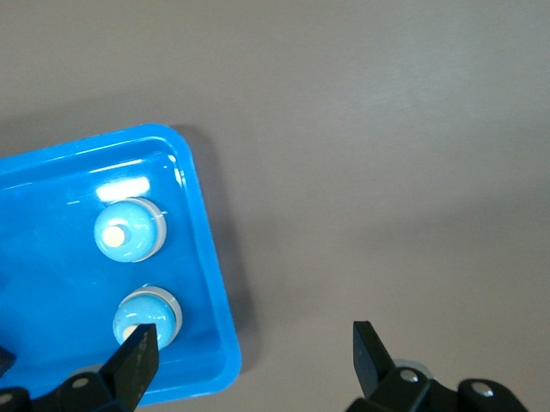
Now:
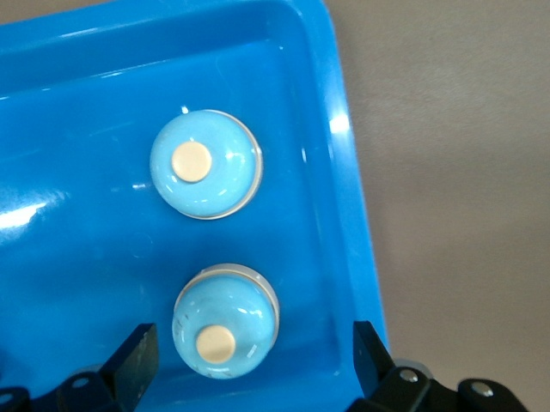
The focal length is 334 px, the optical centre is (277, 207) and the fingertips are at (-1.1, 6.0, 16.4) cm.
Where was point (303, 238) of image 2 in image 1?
[192, 268]
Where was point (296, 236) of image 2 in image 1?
[188, 267]
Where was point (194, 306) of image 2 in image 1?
[124, 314]
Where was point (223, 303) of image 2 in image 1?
[140, 312]
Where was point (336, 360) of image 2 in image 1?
[218, 343]
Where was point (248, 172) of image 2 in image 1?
[152, 232]
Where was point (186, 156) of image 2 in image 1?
[110, 234]
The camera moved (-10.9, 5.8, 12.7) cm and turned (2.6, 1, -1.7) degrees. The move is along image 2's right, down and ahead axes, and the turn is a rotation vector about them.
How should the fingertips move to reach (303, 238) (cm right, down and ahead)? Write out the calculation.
Match in image 1: (192, 268)
Lens distortion: small
Without the rotation = (192, 268) rotated by (-2.6, -1, 1.7) degrees = (183, 281)
Parallax in x = 183 − 303 = -120 px
Pixels from centre = 183 − 277 = -94 px
Depth = (focal length × move right − pixels from centre × move ahead) ÷ parallax = (334 × (-10.9) − (-94) × 12.7) ÷ (-120) = (-3640.6 − (-1193.8)) ÷ (-120) = -2446.8 ÷ (-120) = 20.4 cm
Right of the camera = (x − centre x) × depth ÷ focal length = (303 − 277) × 20.4 ÷ 334 = 1.6 cm
Down from the camera = (y − centre y) × depth ÷ focal length = (238 − 207) × 20.4 ÷ 334 = 1.9 cm
Offset = (right, down, depth) − fingertips = (1.6, 1.9, 20.4) − (-1.1, 6.0, 16.4) = (2.7, -4.1, 4.0) cm
If I closed now, would that point be between the fingertips? no
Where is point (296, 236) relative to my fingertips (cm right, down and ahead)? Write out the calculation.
Match in image 1: (188, 267)
Lens distortion: small
Without the rotation = (188, 267) rotated by (-2.6, -1, 1.7) degrees = (179, 280)
Parallax in x = 179 − 296 = -117 px
Pixels from centre = 179 − 277 = -98 px
Depth = (focal length × move right − pixels from centre × move ahead) ÷ parallax = (334 × (-10.9) − (-98) × 12.7) ÷ (-117) = (-3640.6 − (-1244.6)) ÷ (-117) = -2396 ÷ (-117) = 20.5 cm
Right of the camera = (x − centre x) × depth ÷ focal length = (296 − 277) × 20.5 ÷ 334 = 1.2 cm
Down from the camera = (y − centre y) × depth ÷ focal length = (236 − 207) × 20.5 ÷ 334 = 1.8 cm
Offset = (right, down, depth) − fingertips = (1.2, 1.8, 20.5) − (-1.1, 6.0, 16.4) = (2.3, -4.2, 4.1) cm
If I closed now, would that point be between the fingertips? no
